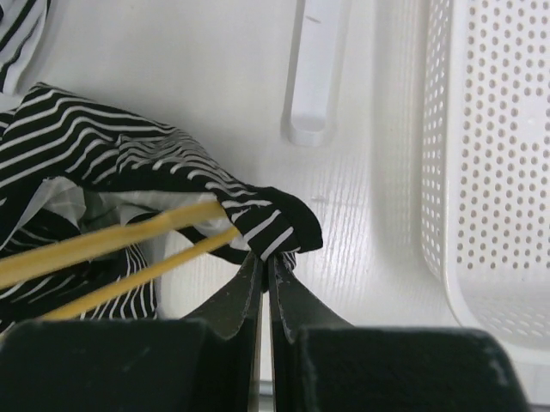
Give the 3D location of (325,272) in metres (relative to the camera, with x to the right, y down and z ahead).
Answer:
(0.045, 0.057, 0.304)

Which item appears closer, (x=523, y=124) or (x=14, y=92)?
(x=14, y=92)

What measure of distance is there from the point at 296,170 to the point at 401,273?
0.135m

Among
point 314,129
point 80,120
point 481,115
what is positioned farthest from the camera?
point 481,115

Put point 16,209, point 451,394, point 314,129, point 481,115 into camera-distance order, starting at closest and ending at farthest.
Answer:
point 451,394 → point 16,209 → point 314,129 → point 481,115

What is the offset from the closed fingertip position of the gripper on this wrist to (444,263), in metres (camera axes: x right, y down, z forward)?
(0.114, 0.015, 0.069)

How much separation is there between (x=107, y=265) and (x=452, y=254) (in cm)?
23.2

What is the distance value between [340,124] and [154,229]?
0.679 feet

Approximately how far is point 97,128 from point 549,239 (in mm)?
394

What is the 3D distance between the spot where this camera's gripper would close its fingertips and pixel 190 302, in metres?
0.180

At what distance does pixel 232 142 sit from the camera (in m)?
0.290

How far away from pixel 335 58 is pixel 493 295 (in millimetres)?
254

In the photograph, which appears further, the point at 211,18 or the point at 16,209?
the point at 211,18

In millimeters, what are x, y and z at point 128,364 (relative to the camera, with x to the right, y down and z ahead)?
(-14, 15, 31)

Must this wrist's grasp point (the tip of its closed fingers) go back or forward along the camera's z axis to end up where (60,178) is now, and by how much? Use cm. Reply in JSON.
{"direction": "forward", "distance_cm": 6.9}

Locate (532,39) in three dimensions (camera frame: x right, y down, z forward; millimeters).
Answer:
(223, -147, 289)

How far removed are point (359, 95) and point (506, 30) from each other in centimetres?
13.8

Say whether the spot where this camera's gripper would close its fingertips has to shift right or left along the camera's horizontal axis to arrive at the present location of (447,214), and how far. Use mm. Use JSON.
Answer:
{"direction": "right", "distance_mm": 114}

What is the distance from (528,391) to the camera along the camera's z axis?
1.064 feet

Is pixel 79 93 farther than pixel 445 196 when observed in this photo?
Yes

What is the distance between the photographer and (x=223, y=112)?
0.287 m

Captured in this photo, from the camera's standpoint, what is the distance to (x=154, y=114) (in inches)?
11.21

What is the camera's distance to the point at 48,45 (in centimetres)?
27.5

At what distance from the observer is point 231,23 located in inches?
11.04

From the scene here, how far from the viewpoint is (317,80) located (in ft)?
0.887

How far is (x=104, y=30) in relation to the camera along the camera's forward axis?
277 mm

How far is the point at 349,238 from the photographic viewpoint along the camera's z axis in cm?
30.2
